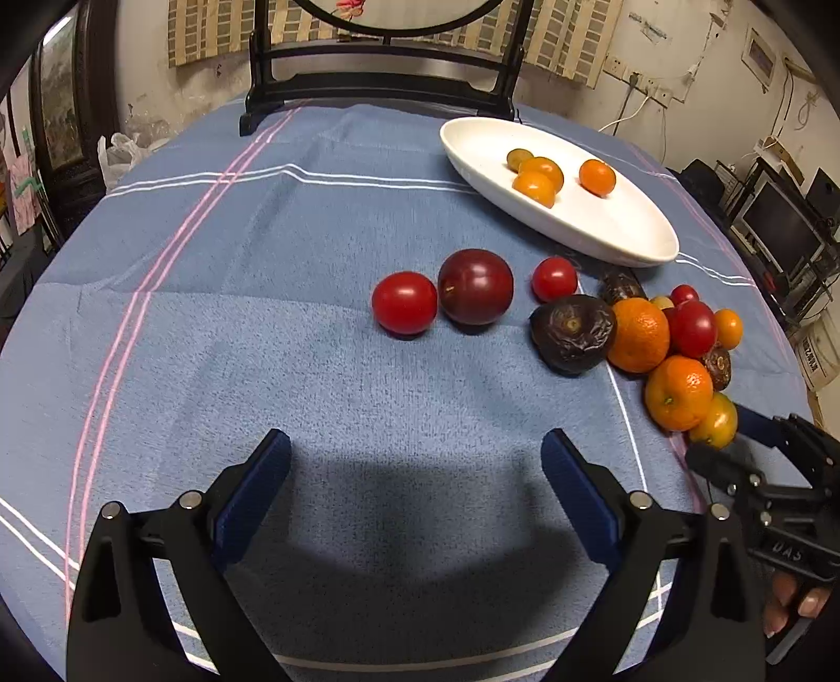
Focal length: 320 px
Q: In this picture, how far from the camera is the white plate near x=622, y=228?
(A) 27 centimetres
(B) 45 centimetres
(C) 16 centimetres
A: A
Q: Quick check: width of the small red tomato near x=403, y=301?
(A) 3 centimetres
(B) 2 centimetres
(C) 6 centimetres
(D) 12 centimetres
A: A
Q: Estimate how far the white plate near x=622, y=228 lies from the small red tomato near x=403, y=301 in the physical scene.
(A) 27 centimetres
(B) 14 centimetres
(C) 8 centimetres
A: A
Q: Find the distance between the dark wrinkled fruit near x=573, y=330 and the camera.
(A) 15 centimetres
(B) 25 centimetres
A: A
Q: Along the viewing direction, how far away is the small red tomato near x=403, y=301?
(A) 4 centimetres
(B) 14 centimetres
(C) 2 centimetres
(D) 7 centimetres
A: B
